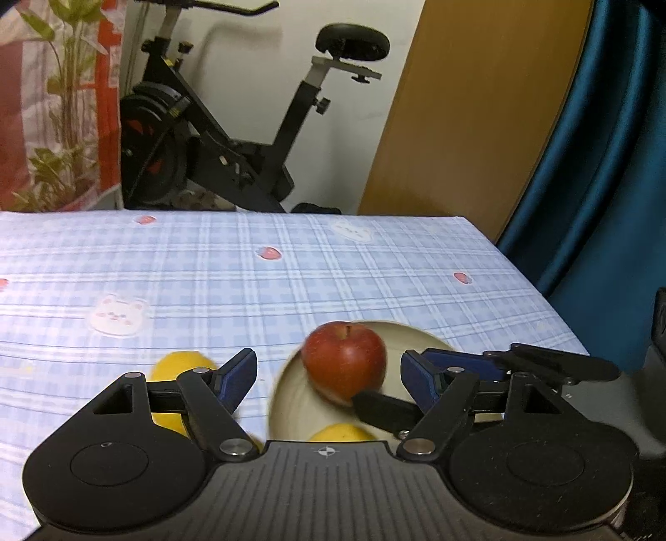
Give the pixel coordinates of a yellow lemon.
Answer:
[177, 366]

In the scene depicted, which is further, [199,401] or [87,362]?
[87,362]

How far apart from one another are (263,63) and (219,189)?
0.538 metres

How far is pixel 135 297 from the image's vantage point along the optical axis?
26.3 cm

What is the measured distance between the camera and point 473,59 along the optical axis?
0.402 meters

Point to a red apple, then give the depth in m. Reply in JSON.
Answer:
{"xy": [345, 361], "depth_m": 0.197}

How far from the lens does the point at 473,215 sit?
593 millimetres

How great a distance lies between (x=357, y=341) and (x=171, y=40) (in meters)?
1.190

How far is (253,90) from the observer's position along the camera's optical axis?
1.050m

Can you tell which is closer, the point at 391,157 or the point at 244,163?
the point at 391,157

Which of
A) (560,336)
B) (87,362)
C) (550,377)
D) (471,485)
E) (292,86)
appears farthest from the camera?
(292,86)

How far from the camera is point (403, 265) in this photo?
15.91 inches

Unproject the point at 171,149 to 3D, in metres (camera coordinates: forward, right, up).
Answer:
(0.944, -0.563, 0.460)

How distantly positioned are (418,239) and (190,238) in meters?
0.333

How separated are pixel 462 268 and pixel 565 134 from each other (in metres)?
0.368

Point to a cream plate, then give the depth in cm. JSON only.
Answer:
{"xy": [420, 336], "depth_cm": 27.3}

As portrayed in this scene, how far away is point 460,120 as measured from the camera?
0.480 metres

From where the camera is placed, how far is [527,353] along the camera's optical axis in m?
0.163

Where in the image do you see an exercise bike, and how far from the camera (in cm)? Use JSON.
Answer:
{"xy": [243, 172], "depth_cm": 94.5}

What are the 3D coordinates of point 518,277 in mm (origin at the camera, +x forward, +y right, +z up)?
(463, 328, 0)

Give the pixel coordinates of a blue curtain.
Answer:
[603, 145]

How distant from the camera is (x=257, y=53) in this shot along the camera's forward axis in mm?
950
